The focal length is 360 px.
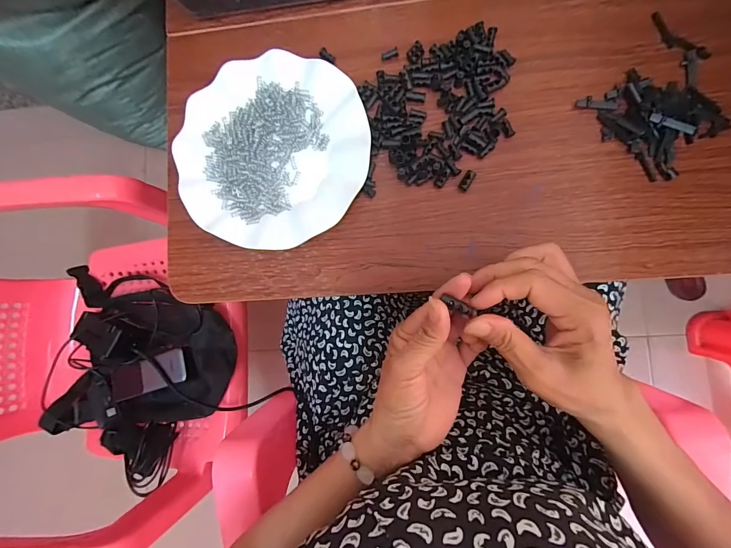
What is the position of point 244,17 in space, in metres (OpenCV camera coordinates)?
(-0.129, -0.274, 0.383)

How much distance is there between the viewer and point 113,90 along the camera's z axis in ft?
2.605

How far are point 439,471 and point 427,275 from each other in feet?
0.534

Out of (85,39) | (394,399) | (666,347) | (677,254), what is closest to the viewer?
(394,399)

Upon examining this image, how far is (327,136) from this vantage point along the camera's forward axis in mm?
351

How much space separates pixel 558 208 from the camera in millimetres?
330

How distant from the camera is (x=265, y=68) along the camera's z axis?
34.9cm

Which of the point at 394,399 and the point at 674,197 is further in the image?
the point at 674,197

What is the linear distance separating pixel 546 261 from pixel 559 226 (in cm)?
8.6

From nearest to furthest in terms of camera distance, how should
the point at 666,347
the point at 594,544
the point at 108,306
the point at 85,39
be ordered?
the point at 594,544, the point at 108,306, the point at 85,39, the point at 666,347

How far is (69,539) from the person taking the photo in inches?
17.19

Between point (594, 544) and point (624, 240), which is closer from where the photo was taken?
point (594, 544)

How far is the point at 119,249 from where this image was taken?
2.055 ft

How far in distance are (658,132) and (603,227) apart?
0.298 ft

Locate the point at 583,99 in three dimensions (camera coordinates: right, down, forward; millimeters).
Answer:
(200, -159, 328)

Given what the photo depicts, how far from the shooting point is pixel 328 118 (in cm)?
34.9

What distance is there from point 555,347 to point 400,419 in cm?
11.8

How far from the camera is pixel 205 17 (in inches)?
15.23

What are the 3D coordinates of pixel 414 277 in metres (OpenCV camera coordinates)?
(0.047, 0.004, 0.340)

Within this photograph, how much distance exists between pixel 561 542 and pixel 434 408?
11.6 centimetres

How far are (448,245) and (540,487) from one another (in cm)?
19.8

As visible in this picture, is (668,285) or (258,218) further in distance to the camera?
(668,285)

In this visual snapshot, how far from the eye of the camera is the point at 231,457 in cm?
38.4
